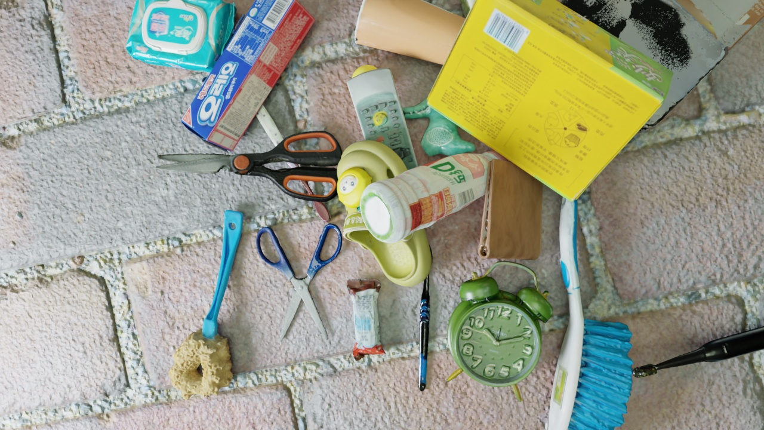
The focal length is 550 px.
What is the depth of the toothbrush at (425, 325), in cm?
69.7
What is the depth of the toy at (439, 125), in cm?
68.4
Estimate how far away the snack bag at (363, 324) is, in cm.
70.0
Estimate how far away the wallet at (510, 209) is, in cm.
65.1
